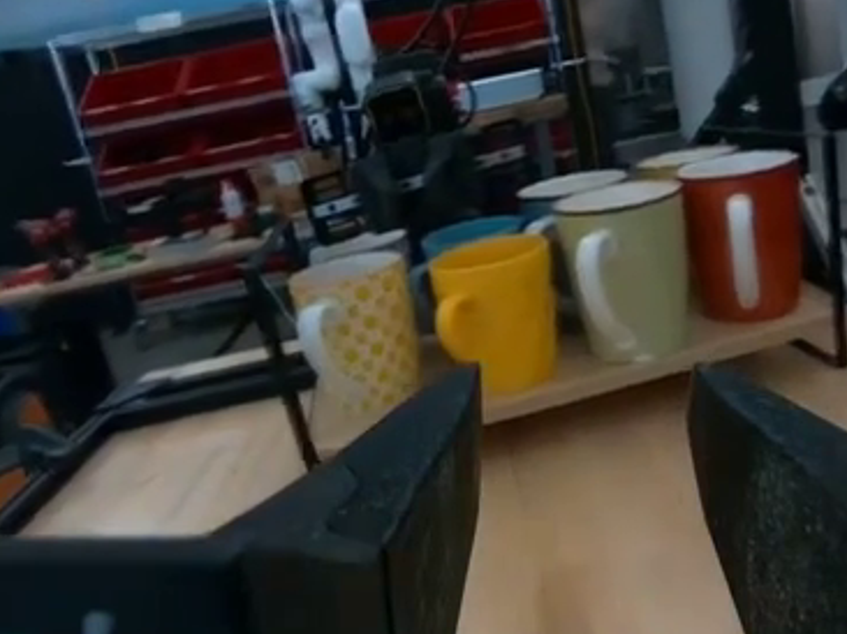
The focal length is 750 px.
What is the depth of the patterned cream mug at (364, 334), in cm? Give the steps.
Actual span ≈ 8.2 cm
Edges: (299, 345), (415, 327)
Span in pixels = sqrt((415 - 299)^2 + (345 - 327)^2) = 117 px
Distance from the camera = focal length * actual span / span in pixels = 750 * 8.2 / 117 = 52.6 cm
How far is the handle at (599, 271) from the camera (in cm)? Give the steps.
Actual span ≈ 8.6 cm
Edges: (591, 231), (613, 342)
Span in pixels = sqrt((613 - 591)^2 + (342 - 231)^2) = 113 px
Distance from the camera = focal length * actual span / span in pixels = 750 * 8.6 / 113 = 57.1 cm
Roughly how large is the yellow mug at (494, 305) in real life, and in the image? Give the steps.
Actual span ≈ 12.0 cm
Edges: (486, 240), (506, 394)
Span in pixels = sqrt((506 - 486)^2 + (394 - 240)^2) = 155 px
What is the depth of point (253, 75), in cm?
453.7
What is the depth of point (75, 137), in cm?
462.8
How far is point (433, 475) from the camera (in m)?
0.07
